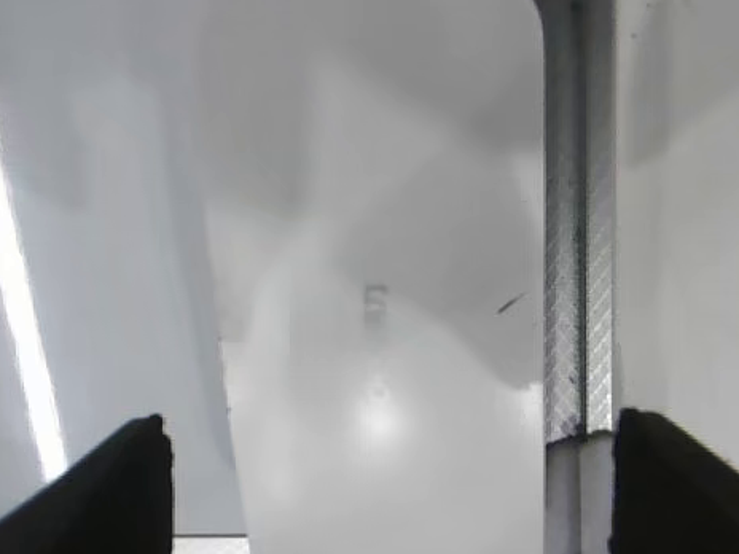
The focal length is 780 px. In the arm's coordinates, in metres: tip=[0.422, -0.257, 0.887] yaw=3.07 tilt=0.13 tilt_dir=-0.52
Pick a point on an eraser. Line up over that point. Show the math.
Eraser: pixel (379, 282)
Where the gripper would land: (404, 374)
Error right in the picture ≈ -0.004 m
Error up in the picture ≈ 0.019 m
Picture right, in the arm's axes = (cos(yaw), sin(yaw)) = (cos(3.07), sin(3.07)) = (-0.997, 0.072)
Picture up, in the arm's axes = (-sin(yaw), cos(yaw)) = (-0.072, -0.997)
Move = error right × picture right + error up × picture up = -0.004 × (-0.997, 0.072) + 0.019 × (-0.072, -0.997) = (0.003, -0.019) m
Target = tip + move = (0.422, -0.257) + (0.003, -0.019) = (0.425, -0.276) m
Length of the move = √(0.003² + (-0.019)²) = 0.019 m
Lined up to begin with (within 0.02 m)? 0.019 < 0.02, so yes
